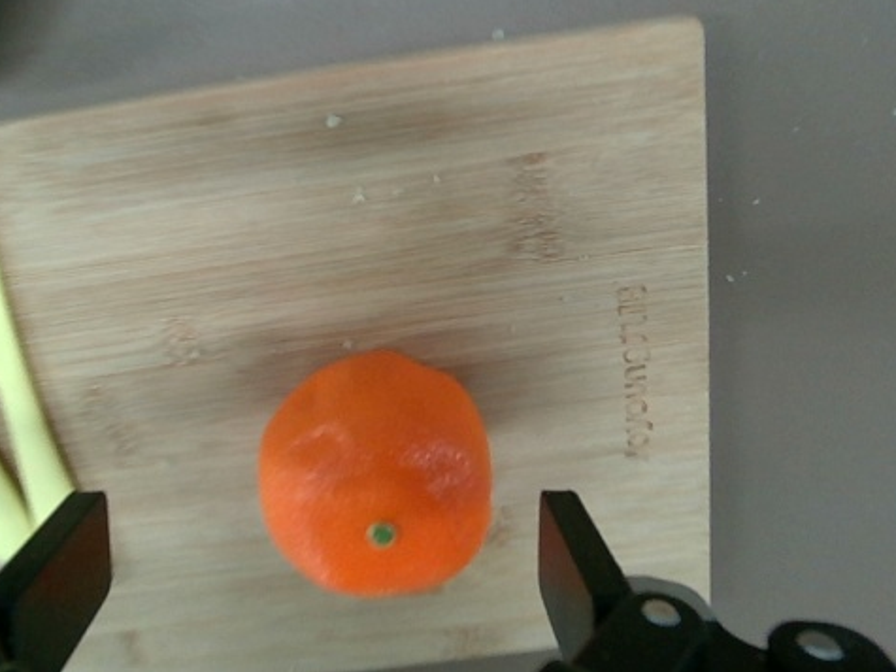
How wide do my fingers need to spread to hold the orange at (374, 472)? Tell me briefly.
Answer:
Just about 7 cm.
